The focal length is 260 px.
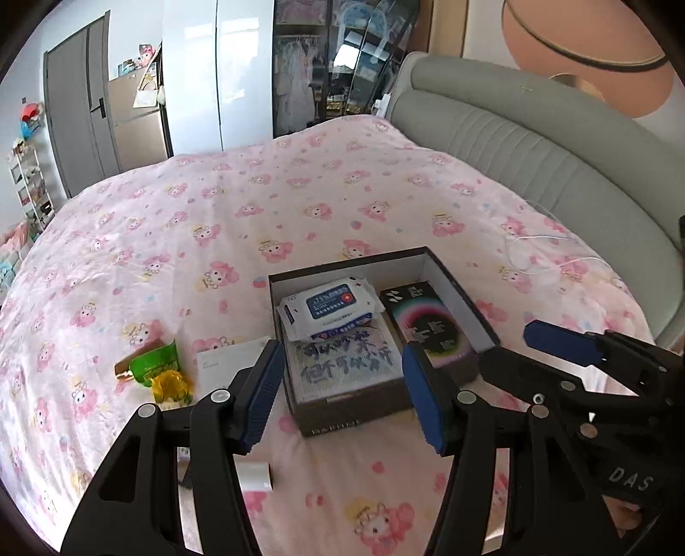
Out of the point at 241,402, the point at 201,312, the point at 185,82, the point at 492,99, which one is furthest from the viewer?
the point at 185,82

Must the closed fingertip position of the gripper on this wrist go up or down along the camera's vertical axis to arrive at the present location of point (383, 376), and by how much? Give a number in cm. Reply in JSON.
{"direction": "down", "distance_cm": 10.7}

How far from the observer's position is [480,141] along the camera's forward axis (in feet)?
2.366

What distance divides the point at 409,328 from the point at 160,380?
0.406 meters

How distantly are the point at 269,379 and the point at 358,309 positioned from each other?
32.5 cm

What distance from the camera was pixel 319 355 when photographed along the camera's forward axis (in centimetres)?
39.0

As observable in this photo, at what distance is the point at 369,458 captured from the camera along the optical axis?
297mm

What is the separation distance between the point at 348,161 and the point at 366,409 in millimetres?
842

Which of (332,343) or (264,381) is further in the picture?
(332,343)

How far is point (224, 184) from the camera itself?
814 millimetres

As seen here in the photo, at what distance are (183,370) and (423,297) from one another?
442mm

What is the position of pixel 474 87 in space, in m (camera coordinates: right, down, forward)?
(0.516, -0.741, 0.722)

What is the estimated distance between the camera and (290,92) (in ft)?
4.987

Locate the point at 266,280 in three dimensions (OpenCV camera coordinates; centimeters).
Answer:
(-15.6, 0.4, 53.1)

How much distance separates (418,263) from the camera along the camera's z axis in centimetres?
49.3

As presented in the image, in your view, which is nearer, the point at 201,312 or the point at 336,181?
the point at 201,312

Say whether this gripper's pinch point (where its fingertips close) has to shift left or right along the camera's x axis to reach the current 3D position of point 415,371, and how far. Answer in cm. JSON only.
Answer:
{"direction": "right", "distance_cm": 3.0}

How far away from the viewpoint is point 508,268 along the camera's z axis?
494 millimetres

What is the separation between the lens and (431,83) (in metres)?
0.931

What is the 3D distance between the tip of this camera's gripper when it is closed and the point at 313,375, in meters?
0.261

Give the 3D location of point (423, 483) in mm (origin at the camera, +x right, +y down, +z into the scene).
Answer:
(112, 279, 263)

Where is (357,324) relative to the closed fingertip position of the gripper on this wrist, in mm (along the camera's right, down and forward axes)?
(25, 36, 271)

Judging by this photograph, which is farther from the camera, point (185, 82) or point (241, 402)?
point (185, 82)

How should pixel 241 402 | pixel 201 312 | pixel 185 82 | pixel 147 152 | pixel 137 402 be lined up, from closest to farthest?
pixel 241 402 < pixel 137 402 < pixel 201 312 < pixel 185 82 < pixel 147 152

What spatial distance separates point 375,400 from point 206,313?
0.348 meters

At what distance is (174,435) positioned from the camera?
58 mm

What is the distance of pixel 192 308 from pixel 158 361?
0.440 ft
